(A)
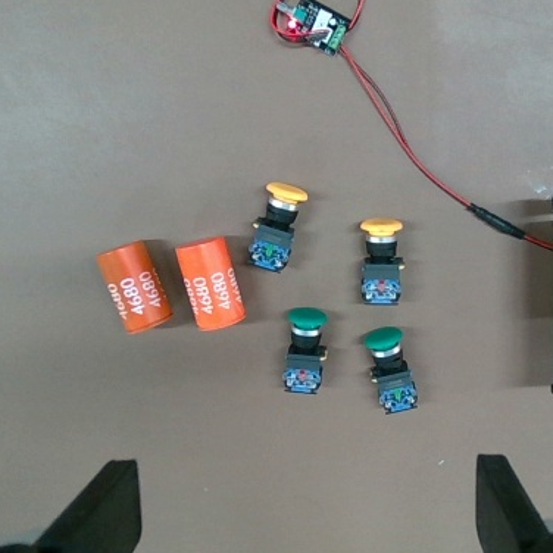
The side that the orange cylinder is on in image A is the left.
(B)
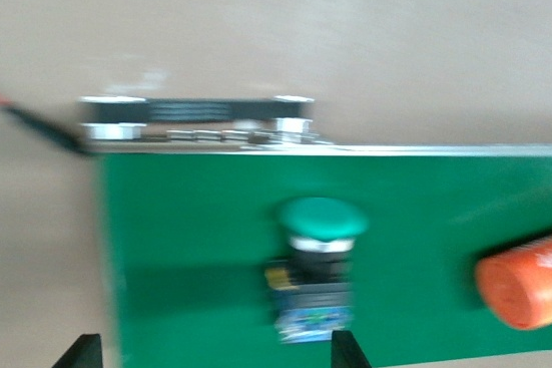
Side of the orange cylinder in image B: right.
